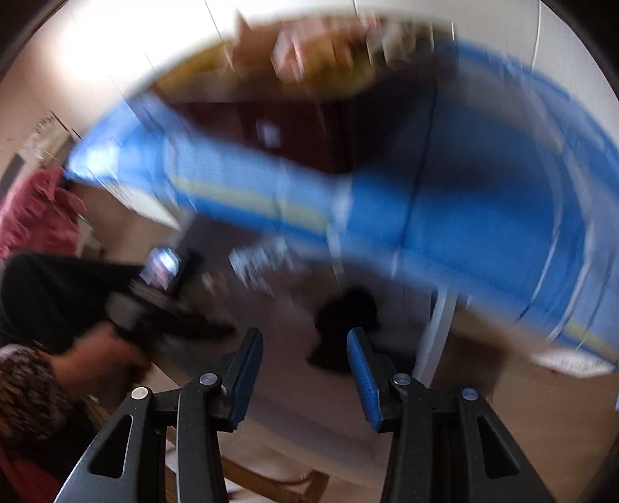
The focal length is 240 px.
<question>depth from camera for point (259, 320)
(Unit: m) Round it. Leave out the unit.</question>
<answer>0.33</answer>
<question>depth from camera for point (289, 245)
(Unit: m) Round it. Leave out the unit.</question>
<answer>0.36</answer>
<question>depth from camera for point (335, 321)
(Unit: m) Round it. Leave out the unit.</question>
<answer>0.31</answer>
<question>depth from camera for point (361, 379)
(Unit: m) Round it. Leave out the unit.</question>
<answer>0.08</answer>
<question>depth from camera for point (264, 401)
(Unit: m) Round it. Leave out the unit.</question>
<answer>0.29</answer>
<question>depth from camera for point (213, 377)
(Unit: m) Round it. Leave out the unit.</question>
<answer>0.07</answer>
